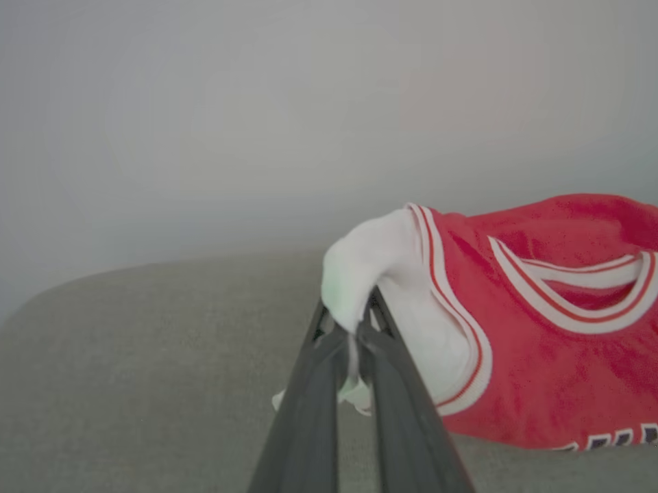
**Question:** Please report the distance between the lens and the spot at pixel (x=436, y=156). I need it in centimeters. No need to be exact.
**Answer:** Approximately 34 cm

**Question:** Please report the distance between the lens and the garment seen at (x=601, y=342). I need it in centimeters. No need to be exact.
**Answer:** Approximately 22 cm

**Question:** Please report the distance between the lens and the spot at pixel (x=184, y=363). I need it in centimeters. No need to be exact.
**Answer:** Approximately 28 cm

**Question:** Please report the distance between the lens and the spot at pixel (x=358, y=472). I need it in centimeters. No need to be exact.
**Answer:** Approximately 21 cm

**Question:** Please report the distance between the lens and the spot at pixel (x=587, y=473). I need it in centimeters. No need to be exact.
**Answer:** Approximately 20 cm

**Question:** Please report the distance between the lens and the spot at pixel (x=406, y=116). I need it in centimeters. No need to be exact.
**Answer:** Approximately 31 cm

